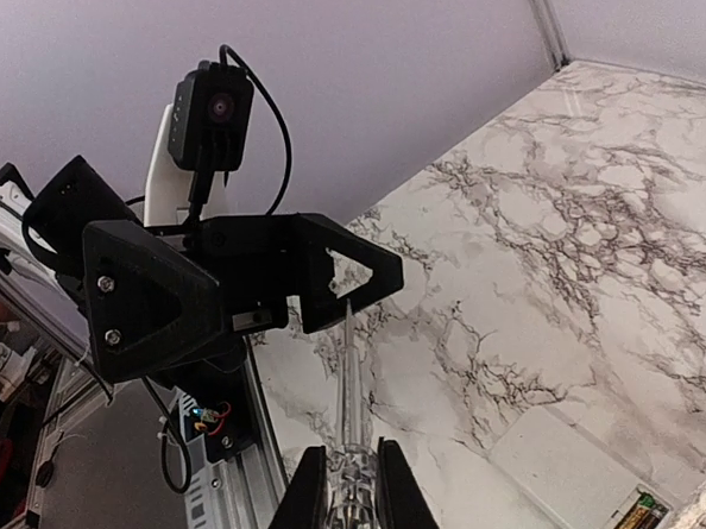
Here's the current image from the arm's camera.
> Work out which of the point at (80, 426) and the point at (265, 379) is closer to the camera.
point at (265, 379)
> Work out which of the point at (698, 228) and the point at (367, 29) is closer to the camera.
point at (698, 228)
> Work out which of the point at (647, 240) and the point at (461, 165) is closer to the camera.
point at (647, 240)
